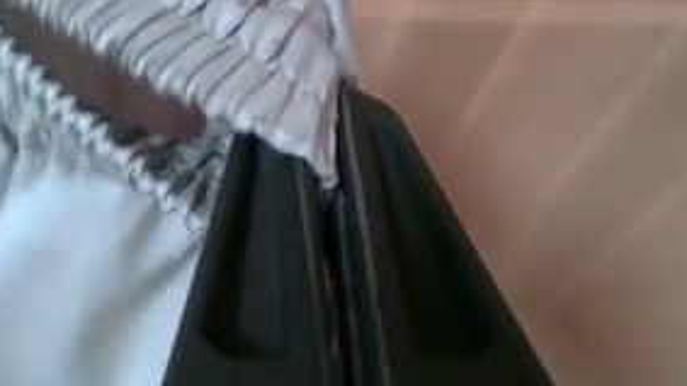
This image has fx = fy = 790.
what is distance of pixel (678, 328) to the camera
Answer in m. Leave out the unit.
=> 0.887
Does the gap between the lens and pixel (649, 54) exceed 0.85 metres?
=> no
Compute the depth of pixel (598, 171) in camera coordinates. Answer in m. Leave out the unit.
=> 0.772
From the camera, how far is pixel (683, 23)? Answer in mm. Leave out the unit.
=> 638
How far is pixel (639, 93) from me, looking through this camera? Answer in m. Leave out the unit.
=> 0.696
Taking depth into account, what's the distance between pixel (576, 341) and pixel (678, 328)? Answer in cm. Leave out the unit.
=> 12.0
